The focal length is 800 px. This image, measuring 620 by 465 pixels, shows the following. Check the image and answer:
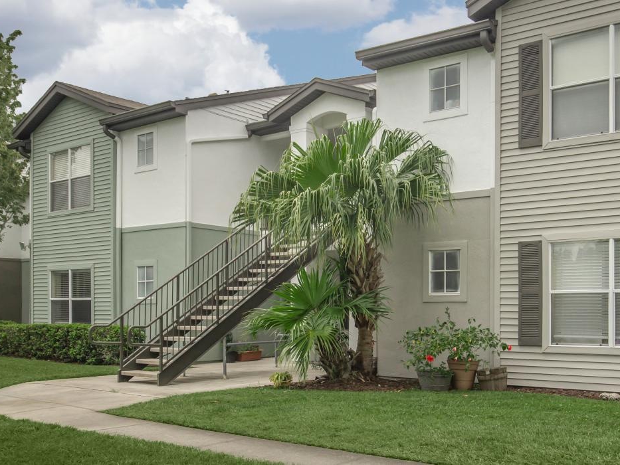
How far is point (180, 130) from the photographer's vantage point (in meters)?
18.0

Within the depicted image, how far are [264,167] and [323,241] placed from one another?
827 cm

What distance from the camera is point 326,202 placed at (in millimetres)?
11025

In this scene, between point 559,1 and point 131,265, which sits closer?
point 559,1

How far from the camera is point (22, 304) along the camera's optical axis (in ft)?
84.0

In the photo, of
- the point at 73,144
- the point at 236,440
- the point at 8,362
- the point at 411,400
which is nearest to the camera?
the point at 236,440

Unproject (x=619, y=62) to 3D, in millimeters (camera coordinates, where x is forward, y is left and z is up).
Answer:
(10209, -4083, 2259)

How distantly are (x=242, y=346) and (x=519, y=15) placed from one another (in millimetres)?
9573

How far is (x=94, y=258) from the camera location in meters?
19.7

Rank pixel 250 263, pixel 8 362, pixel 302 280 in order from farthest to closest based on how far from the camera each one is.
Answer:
pixel 8 362, pixel 250 263, pixel 302 280

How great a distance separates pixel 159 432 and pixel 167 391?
342 cm

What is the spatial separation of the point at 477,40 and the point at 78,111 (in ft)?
38.5

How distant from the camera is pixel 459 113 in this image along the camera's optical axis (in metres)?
12.1

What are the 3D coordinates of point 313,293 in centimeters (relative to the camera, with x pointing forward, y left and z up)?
(1163, -7, -87)

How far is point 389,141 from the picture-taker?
12058mm

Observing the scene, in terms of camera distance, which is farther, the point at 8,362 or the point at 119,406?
the point at 8,362

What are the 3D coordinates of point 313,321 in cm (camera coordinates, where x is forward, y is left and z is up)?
(1137, -6, -125)

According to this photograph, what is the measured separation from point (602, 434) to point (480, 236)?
4.83m

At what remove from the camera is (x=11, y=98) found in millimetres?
21784

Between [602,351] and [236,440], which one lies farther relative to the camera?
[602,351]

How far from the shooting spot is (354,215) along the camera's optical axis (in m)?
11.3

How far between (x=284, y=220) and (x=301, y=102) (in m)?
5.65

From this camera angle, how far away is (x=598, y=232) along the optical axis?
10.2 meters
